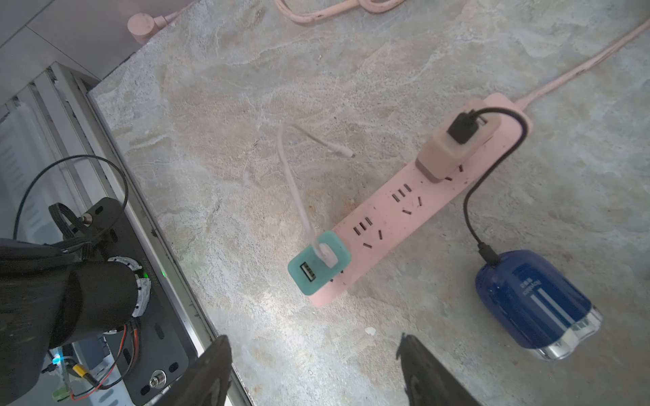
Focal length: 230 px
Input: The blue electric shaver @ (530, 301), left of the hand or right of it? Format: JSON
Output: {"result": "right"}
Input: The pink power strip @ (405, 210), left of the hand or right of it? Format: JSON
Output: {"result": "right"}
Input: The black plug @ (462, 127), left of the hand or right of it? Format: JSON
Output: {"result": "right"}
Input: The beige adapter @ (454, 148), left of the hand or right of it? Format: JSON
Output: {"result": "right"}
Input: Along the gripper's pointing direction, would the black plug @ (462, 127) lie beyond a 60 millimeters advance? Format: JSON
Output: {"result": true}
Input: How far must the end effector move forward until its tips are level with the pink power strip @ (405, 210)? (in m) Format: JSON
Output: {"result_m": 0.110}
